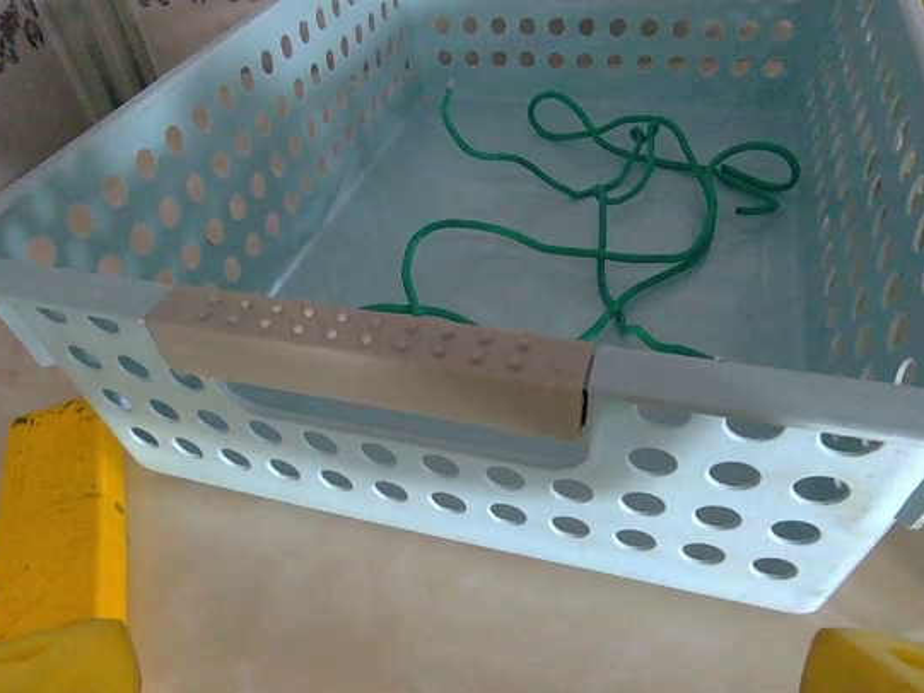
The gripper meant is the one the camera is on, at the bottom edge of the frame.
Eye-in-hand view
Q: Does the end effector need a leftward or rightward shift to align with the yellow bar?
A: left
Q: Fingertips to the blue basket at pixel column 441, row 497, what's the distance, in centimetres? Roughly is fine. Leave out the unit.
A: 7
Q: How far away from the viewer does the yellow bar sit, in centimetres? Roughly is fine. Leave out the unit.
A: 18
